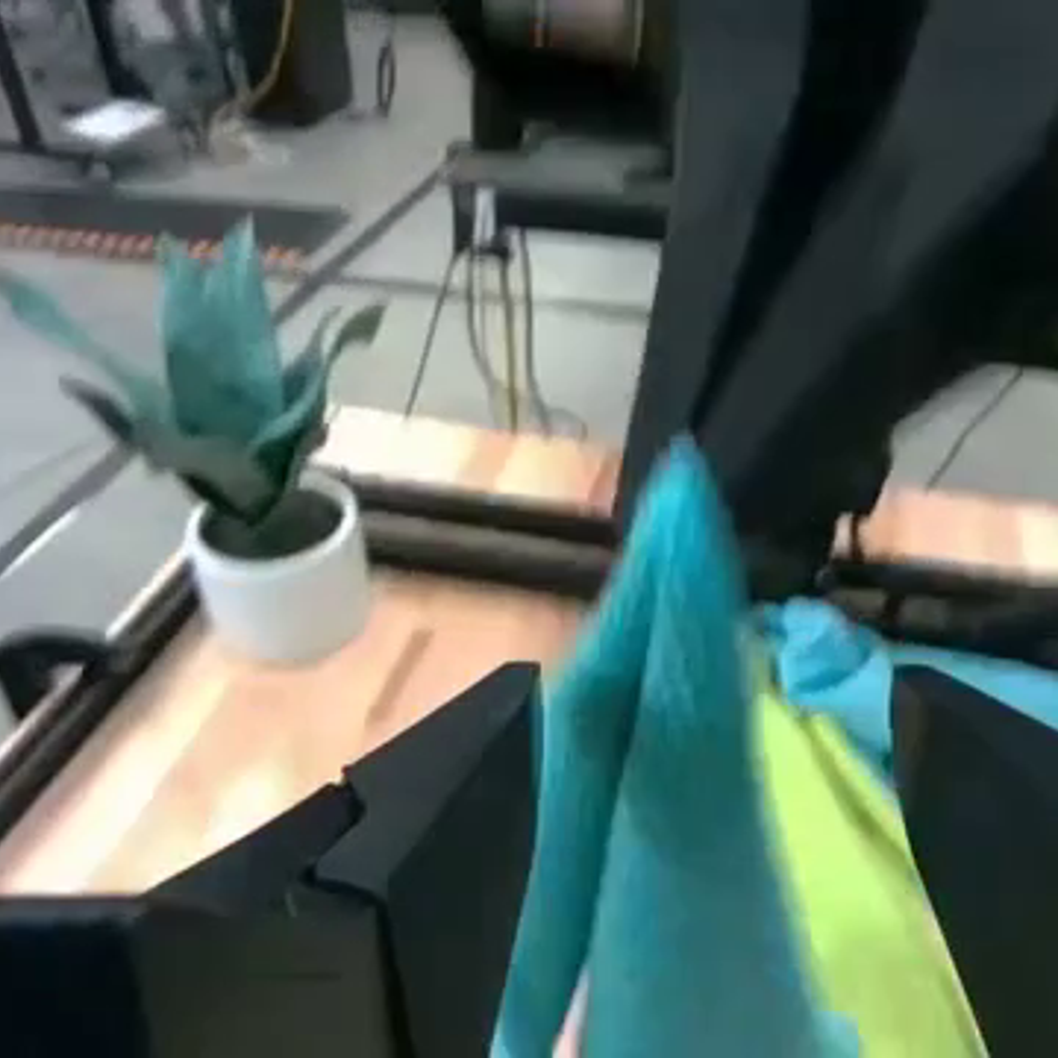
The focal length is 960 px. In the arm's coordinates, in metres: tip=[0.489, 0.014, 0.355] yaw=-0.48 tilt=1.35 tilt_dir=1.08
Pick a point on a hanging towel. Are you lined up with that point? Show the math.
Hanging towel: pixel (639, 739)
Where the gripper would land if lowered vertically: (719, 703)
Offset right in the image ≈ -0.009 m
Offset up in the image ≈ 0.000 m
Image right, in the arm's axes = (cos(yaw), sin(yaw)) = (cos(-0.48), sin(-0.48)) = (0.887, -0.462)
Image up, in the arm's axes = (-sin(yaw), cos(yaw)) = (0.462, 0.887)
Move = offset right · image right + offset up · image up = -0.009 · (0.887, -0.462) + 0.000 · (0.462, 0.887) = (-0.008, 0.004) m
Target = tip + move = (0.489, 0.014) + (-0.008, 0.004) = (0.481, 0.018) m
Distance to move = √((-0.008)² + 0.004²) = 0.009 m
Lined up (within 0.02 m)? 0.009 < 0.02, so yes
